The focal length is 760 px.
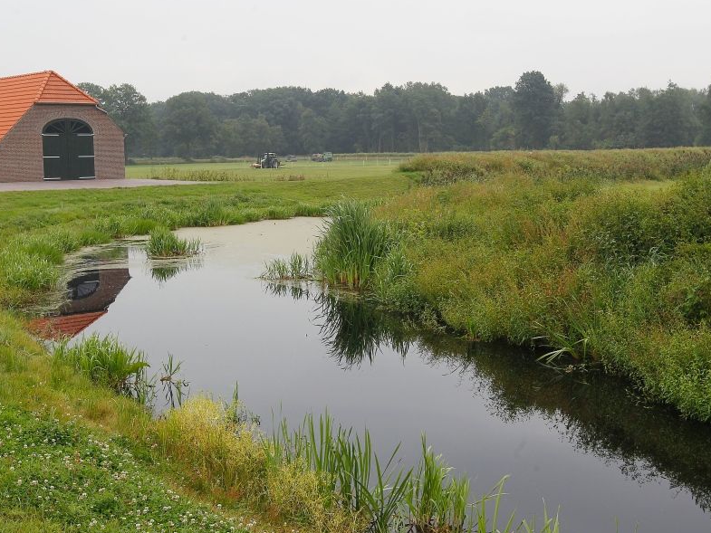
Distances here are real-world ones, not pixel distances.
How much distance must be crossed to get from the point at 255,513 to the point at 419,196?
14944 millimetres

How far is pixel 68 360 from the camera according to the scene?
27.3 feet

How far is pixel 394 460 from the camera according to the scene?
6.66m

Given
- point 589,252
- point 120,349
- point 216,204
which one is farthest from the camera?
point 216,204

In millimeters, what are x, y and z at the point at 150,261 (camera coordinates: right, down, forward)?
(-4344, -97, 16232)

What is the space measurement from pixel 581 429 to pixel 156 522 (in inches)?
177

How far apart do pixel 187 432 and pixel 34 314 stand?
604cm

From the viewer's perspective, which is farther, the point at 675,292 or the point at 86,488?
the point at 675,292

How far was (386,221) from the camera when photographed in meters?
15.5

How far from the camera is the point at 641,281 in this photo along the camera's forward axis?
971 centimetres

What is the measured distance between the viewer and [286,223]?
72.4 feet

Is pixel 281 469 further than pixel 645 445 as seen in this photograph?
No

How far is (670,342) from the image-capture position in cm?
807

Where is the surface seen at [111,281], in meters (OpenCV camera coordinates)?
(-4.49, 0.28, 14.10)

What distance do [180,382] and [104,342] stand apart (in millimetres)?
978

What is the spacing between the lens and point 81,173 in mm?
33236

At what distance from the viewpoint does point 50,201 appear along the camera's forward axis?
23647mm

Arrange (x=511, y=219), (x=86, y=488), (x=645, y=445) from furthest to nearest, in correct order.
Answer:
(x=511, y=219) > (x=645, y=445) > (x=86, y=488)

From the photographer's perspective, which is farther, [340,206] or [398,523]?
[340,206]

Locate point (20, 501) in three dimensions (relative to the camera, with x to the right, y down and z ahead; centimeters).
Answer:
(-209, 147, 477)

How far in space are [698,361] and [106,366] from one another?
6.15 m

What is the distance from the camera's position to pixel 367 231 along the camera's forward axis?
13.7 metres

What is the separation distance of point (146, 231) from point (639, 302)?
14.3m
